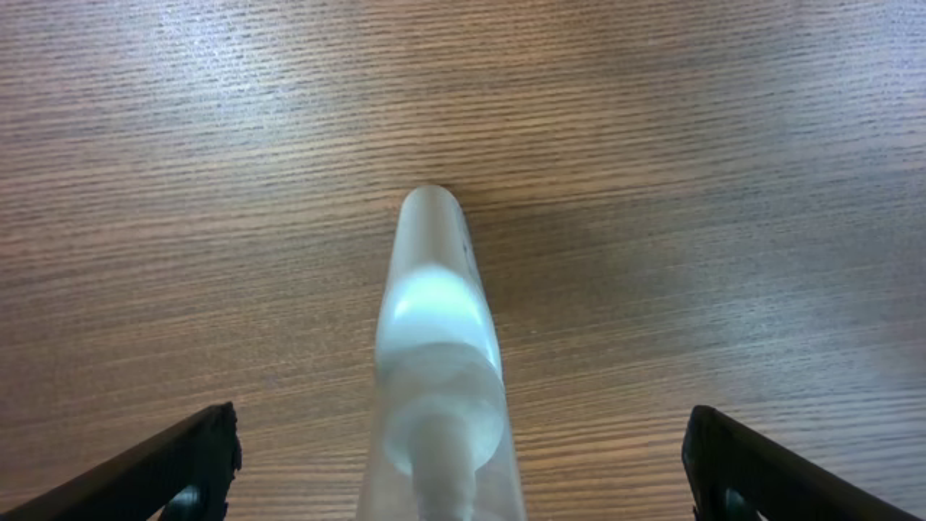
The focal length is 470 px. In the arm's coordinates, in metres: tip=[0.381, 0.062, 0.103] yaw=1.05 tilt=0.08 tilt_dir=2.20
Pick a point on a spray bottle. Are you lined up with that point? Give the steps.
Spray bottle: pixel (442, 465)
Where the gripper would land: (460, 428)
Offset right in the picture ≈ -0.004 m
Offset up in the picture ≈ 0.003 m
Picture right, in the arm's axes = (cos(yaw), sin(yaw)) = (cos(1.05), sin(1.05)) = (0.498, 0.867)
Picture up, in the arm's axes = (-sin(yaw), cos(yaw)) = (-0.867, 0.498)
Move = offset right × picture right + offset up × picture up = -0.004 × (0.498, 0.867) + 0.003 × (-0.867, 0.498) = (-0.005, -0.002) m
New position = tip + move = (0.381, 0.062) + (-0.005, -0.002) = (0.376, 0.060) m
Length of the move = √((-0.005)² + (-0.002)²) = 0.005 m
Lined up (within 0.02 m)? 0.005 < 0.02, so yes
